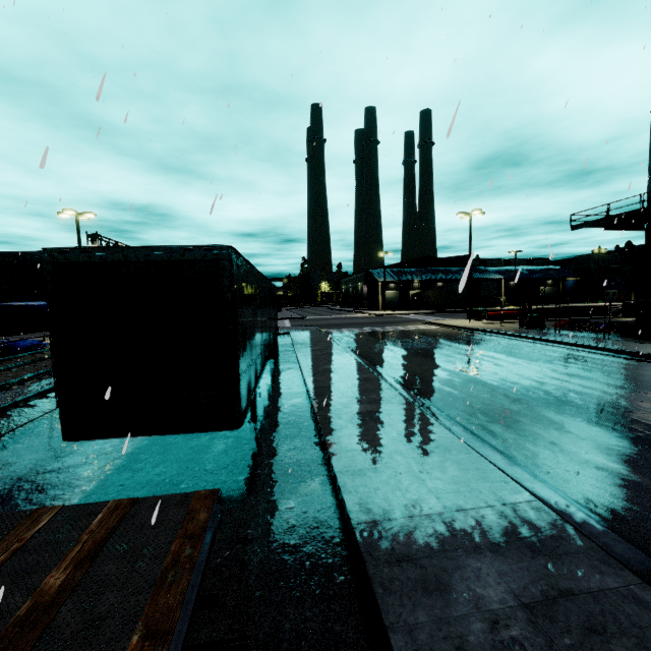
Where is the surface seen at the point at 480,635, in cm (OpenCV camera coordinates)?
(125, 249, 262)

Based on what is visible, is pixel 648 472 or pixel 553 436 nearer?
pixel 648 472

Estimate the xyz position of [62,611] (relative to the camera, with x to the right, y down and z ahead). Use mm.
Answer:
(-1380, 1503, 1708)

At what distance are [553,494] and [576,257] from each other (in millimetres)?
88175

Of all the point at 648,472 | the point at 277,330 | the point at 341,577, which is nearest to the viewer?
the point at 341,577

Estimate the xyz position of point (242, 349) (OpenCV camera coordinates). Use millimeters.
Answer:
(-1447, 417, 5680)

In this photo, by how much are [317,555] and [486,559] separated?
1953 millimetres

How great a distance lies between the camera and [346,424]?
7.04m

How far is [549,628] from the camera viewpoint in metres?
2.66

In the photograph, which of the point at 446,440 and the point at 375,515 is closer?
the point at 375,515

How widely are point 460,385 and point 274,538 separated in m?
8.23

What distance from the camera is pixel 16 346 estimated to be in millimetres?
21531

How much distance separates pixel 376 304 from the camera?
209 ft

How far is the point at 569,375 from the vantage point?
451 inches

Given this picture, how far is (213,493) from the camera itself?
269cm

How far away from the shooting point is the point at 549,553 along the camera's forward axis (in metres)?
3.41

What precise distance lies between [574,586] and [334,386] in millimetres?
7423

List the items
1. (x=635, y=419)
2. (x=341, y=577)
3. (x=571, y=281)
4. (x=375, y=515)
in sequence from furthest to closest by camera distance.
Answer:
1. (x=571, y=281)
2. (x=635, y=419)
3. (x=375, y=515)
4. (x=341, y=577)

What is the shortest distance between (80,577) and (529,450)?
688cm

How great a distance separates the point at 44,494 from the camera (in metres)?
5.59

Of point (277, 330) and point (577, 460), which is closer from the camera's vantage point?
point (577, 460)

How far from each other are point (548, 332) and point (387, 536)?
75.0 feet

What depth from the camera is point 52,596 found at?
1783 millimetres
